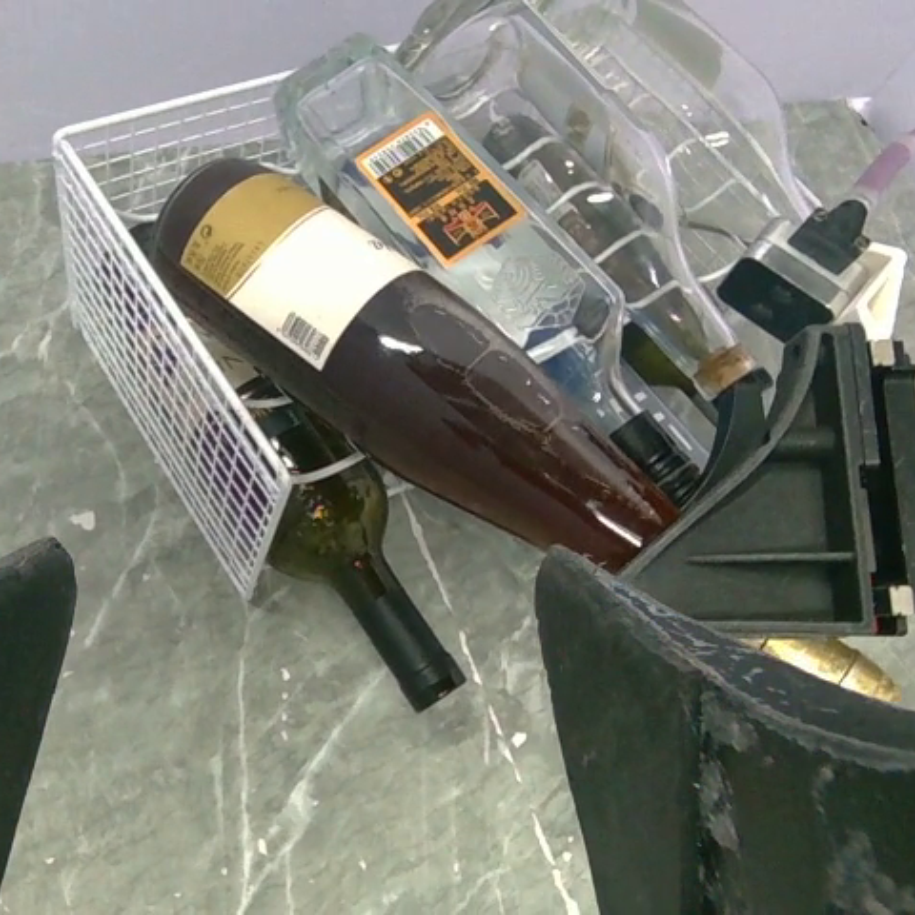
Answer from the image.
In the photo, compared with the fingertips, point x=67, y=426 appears higher.
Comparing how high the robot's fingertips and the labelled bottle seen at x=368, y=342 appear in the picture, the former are lower.
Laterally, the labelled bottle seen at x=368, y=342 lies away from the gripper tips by 17 mm to the right.
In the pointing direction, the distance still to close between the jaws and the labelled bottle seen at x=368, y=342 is 147 mm.
